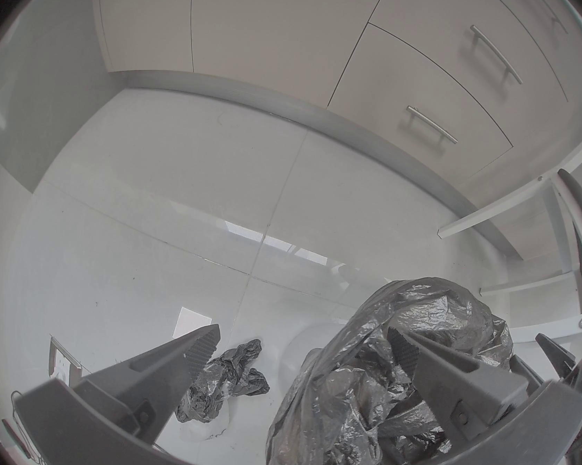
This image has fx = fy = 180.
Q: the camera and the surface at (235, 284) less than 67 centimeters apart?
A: Yes.
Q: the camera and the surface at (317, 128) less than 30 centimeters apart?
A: No.
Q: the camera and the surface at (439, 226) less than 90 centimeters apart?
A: Yes.
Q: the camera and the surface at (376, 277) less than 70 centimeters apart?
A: Yes.
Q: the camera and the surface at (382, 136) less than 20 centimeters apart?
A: No.
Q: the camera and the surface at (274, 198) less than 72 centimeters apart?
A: Yes.
